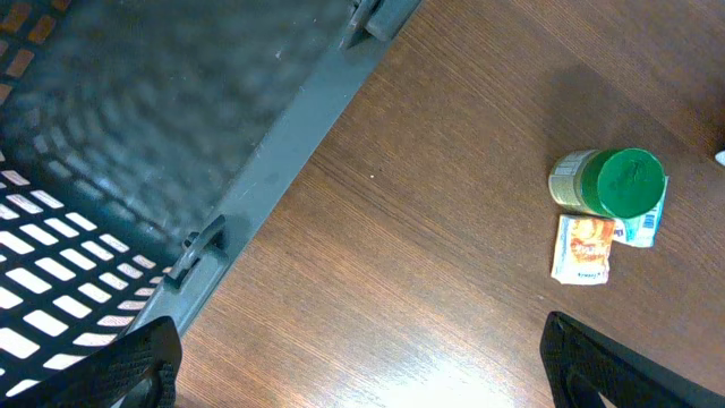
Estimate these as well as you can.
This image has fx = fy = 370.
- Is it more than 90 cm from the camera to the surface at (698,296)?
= No.
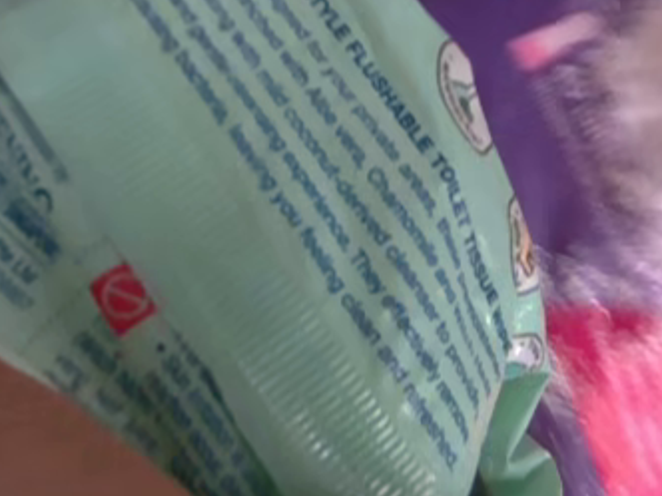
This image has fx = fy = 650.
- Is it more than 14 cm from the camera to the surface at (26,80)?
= No.
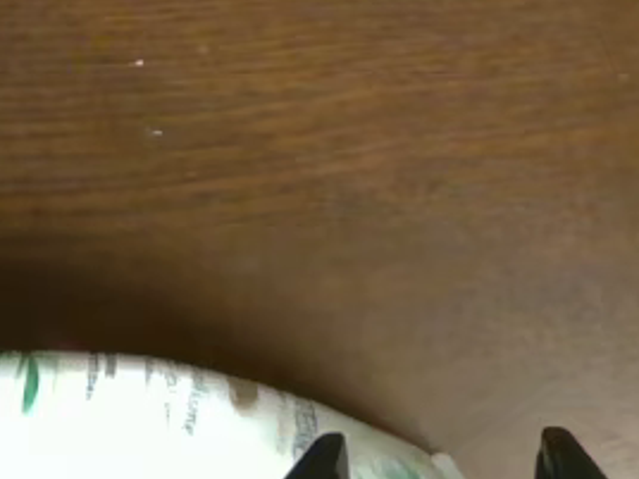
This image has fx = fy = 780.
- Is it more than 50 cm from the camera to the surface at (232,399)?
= No.
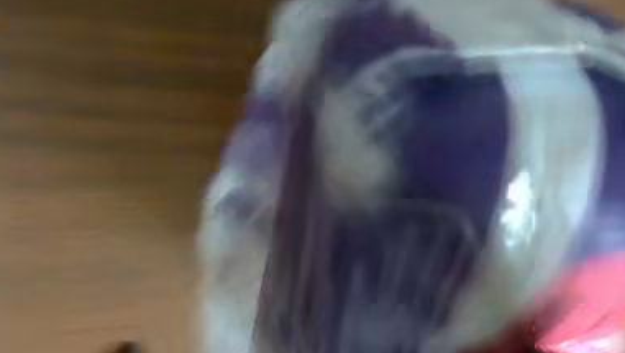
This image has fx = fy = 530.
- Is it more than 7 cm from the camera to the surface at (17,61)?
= Yes.
